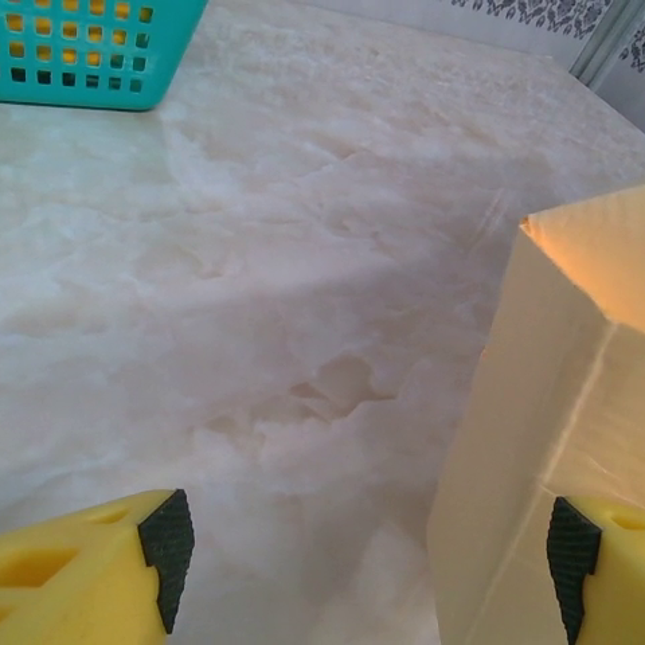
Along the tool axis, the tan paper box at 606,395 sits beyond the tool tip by 0.8 cm.
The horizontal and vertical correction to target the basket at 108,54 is 12.8 cm to the left and 7.9 cm up.
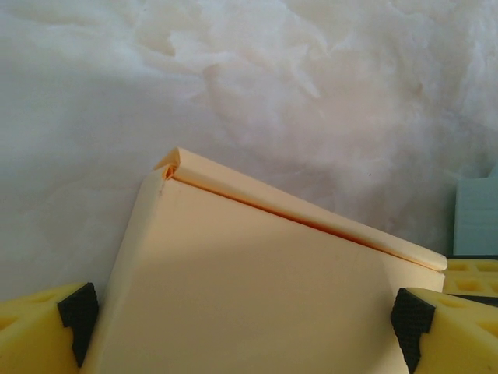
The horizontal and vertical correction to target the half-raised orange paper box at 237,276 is 0.2 cm to the left and 2.2 cm up.
